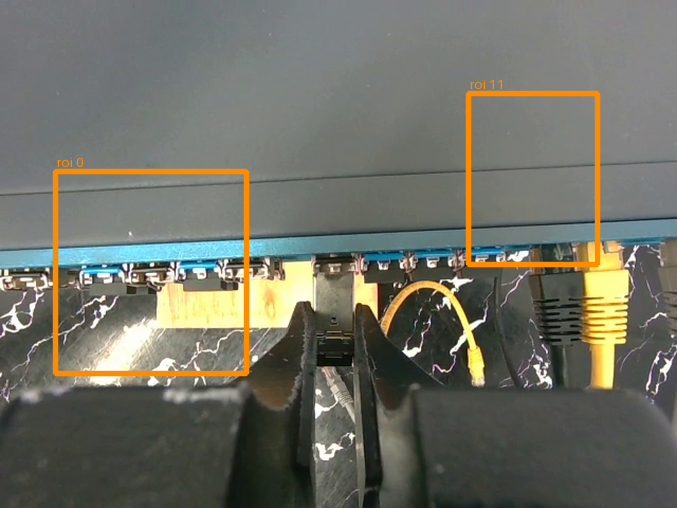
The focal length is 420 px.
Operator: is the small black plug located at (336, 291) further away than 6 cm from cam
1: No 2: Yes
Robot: 2: Yes
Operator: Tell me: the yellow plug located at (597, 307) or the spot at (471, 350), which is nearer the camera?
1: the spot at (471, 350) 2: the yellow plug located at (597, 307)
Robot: 2: the yellow plug located at (597, 307)
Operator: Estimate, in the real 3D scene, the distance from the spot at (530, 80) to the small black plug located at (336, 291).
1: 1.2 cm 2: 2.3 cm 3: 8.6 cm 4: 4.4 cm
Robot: 3: 8.6 cm
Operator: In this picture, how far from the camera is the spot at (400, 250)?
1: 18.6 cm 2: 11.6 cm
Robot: 2: 11.6 cm
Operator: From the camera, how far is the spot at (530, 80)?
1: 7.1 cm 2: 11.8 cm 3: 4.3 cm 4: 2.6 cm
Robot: 2: 11.8 cm
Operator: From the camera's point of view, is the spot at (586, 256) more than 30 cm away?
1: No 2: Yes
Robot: 1: No
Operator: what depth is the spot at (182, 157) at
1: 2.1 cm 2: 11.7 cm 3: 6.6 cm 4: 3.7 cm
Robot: 2: 11.7 cm
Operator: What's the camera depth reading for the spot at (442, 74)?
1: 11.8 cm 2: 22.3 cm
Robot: 1: 11.8 cm
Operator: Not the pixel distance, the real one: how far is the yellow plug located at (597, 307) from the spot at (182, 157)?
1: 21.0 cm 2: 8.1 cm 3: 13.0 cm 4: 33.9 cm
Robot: 3: 13.0 cm
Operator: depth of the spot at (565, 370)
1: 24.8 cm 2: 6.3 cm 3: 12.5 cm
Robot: 3: 12.5 cm
